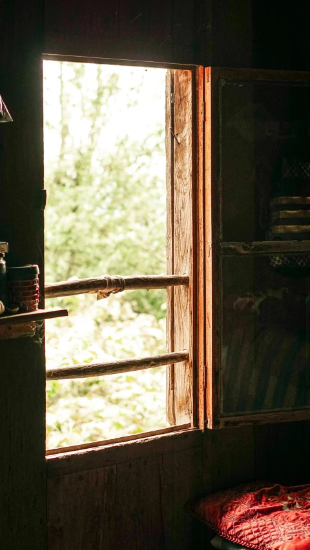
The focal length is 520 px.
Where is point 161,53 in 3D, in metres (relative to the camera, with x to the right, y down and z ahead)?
(0.03, -0.91, 2.13)

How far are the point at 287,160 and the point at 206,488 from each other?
1.49 meters

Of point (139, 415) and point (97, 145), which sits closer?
point (139, 415)

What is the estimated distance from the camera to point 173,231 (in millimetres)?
2438

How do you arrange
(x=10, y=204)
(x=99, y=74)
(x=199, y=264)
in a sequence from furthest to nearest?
(x=99, y=74), (x=199, y=264), (x=10, y=204)

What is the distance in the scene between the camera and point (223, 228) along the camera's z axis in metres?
2.20

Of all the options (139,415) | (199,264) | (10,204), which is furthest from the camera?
(139,415)

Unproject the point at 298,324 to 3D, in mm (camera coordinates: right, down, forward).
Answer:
(645, 221, 2352)

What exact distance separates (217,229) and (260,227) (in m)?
0.24

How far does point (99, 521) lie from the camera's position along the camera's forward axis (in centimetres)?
212

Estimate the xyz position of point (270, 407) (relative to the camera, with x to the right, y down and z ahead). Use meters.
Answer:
(0.50, 0.58, 2.28)

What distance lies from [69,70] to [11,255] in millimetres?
5500

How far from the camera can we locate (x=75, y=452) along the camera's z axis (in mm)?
2074

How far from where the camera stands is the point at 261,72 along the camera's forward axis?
2.18 meters

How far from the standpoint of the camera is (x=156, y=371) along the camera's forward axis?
5906 mm

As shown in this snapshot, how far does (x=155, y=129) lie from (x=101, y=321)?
8.83 ft

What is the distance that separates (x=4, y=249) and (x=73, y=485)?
100 centimetres

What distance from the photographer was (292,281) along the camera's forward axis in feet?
7.68

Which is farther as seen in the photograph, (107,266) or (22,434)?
(107,266)

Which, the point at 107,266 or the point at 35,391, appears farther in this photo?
the point at 107,266

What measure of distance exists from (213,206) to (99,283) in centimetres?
56

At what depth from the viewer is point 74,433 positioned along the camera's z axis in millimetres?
4824

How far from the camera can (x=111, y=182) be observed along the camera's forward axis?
23.2 ft
